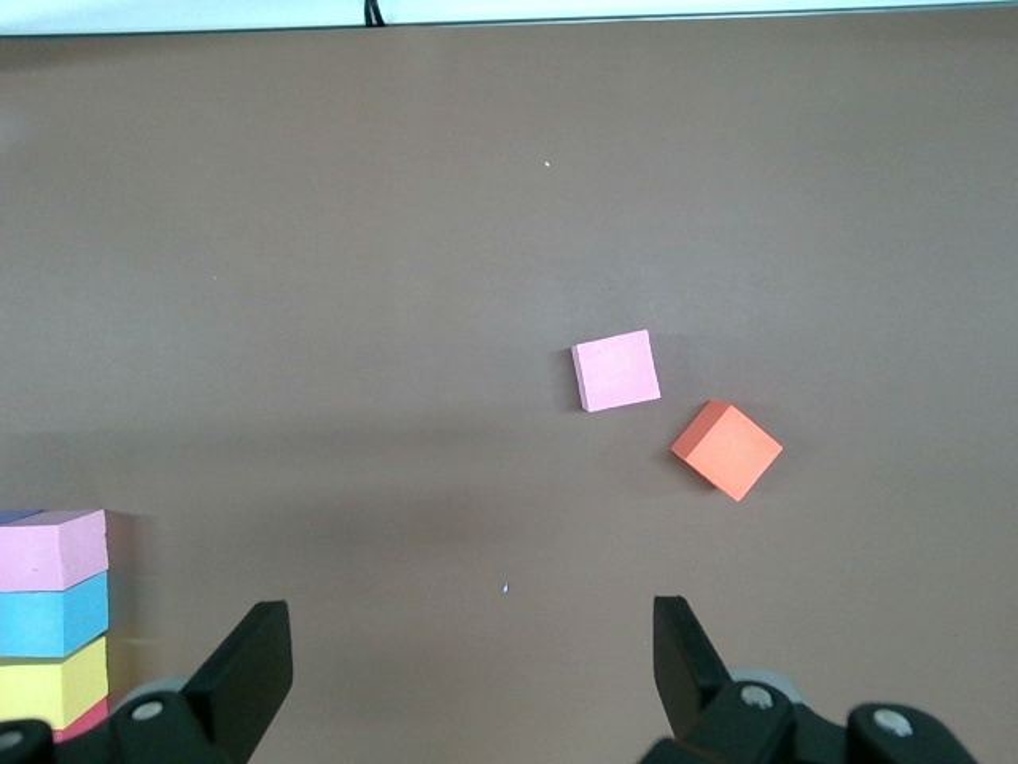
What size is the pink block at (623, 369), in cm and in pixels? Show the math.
Actual size ≈ 6.5 cm
Opposite edges: (578, 379), (653, 363)
Size in pixels = √((653 − 578)² + (379 − 363)²) = 77 px
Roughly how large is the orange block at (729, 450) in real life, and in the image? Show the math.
Actual size ≈ 7.2 cm
Opposite edges: (694, 421), (759, 475)
Size in pixels = √((759 − 694)² + (475 − 421)²) = 85 px
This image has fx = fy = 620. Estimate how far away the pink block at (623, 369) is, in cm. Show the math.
Depth = focal length × actual size / size in pixels = 620 × 6.5 / 77 = 52.3 cm
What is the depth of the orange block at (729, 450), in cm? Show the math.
Depth = focal length × actual size / size in pixels = 620 × 7.2 / 85 = 52.5 cm
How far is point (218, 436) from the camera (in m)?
0.602
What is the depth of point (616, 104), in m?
0.578
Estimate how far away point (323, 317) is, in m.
0.595
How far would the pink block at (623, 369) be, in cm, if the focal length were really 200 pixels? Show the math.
Depth = focal length × actual size / size in pixels = 200 × 6.5 / 77 = 16.9 cm
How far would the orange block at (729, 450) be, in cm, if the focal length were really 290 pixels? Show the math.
Depth = focal length × actual size / size in pixels = 290 × 7.2 / 85 = 24.6 cm
